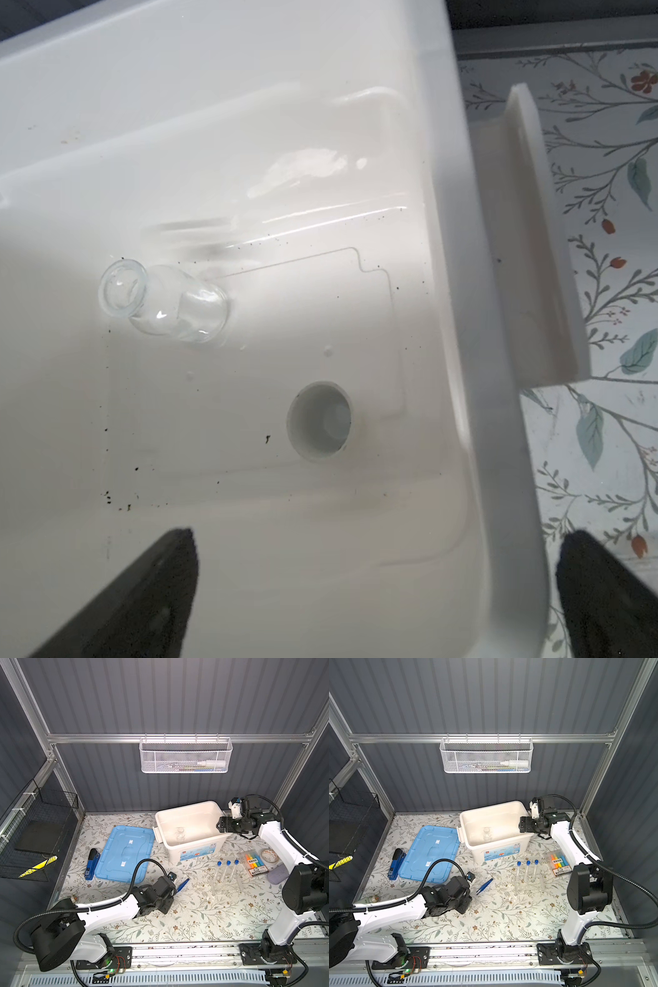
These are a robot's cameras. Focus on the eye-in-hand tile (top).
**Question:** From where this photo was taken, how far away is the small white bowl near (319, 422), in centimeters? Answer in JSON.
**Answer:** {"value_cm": 28.6}

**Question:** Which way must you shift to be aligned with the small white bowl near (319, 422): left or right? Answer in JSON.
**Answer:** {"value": "left"}

